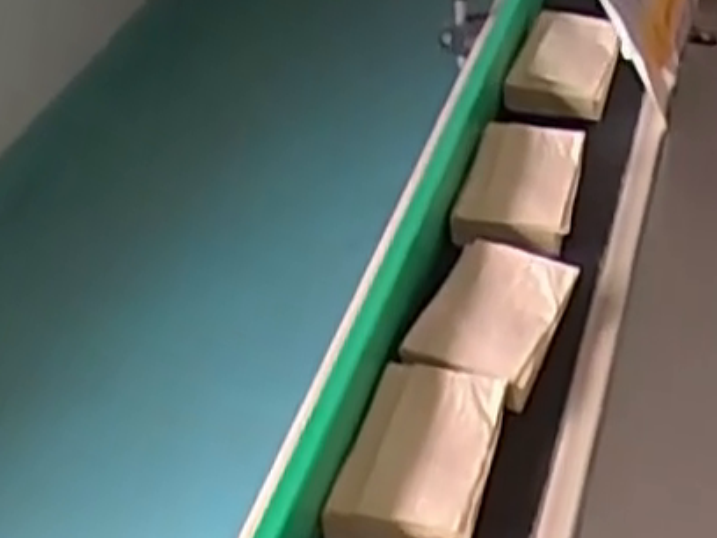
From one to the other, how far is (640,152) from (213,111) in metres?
0.763

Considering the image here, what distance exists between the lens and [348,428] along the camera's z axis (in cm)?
64.8

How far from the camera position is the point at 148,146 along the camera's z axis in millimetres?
1556

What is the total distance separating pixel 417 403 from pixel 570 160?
0.248m

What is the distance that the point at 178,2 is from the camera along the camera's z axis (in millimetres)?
1408

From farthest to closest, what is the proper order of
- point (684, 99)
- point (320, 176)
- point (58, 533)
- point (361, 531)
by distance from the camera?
point (58, 533) > point (320, 176) > point (684, 99) > point (361, 531)

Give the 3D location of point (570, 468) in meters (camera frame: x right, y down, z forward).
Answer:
(0.115, 0.108, 0.659)

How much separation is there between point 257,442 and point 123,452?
19.7cm

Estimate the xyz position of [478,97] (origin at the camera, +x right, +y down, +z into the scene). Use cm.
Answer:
(8.7, -12.4, 87.5)

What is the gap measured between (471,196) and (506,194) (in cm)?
2.6

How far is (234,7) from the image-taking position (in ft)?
4.610

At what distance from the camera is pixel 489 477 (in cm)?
64.1

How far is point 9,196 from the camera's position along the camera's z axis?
1588mm

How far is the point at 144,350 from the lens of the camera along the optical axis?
1.760 m

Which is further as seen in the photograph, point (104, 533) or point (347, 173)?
point (104, 533)

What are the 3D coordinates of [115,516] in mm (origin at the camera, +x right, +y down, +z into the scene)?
(-355, 363, 1897)

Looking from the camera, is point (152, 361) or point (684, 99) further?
point (152, 361)

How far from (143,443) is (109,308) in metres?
0.235

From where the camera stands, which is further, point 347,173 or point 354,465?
point 347,173

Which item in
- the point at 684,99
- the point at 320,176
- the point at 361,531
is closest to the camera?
the point at 361,531

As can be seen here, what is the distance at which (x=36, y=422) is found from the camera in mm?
1767

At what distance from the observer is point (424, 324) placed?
2.311 feet

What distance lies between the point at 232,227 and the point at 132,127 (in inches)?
8.27
